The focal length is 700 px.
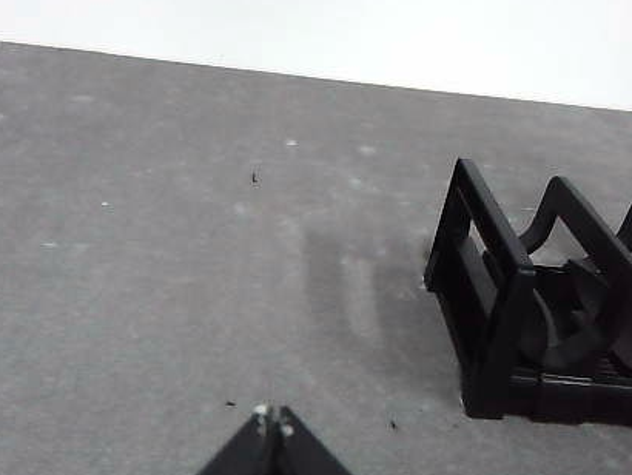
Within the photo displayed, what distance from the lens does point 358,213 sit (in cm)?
49.5

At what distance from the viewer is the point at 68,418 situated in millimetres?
283

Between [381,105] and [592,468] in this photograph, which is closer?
[592,468]

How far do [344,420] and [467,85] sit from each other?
56.3 centimetres

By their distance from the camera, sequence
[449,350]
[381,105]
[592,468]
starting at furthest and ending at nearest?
[381,105]
[449,350]
[592,468]

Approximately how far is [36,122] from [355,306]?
0.322 metres

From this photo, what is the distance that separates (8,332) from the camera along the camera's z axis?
0.325 m

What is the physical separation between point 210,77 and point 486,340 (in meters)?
0.488

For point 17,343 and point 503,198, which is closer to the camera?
point 17,343

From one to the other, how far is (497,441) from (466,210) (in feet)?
0.422

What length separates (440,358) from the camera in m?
0.361

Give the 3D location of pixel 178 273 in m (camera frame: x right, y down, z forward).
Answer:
(-0.078, 0.020, 0.392)

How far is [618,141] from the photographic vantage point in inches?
28.07

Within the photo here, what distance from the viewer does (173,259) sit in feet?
1.329

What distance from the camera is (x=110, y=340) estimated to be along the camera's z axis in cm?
33.2

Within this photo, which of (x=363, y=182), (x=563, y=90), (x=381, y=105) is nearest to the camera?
(x=363, y=182)

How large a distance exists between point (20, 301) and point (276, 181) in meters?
0.226

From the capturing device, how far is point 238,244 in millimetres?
433

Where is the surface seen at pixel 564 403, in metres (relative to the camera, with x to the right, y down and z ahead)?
(0.115, 0.077, 0.328)

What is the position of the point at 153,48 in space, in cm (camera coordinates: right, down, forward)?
(-17.3, -20.0, 75.2)

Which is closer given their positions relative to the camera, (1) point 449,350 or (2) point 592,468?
(2) point 592,468

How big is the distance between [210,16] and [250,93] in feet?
0.358

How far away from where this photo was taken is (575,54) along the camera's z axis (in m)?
0.781
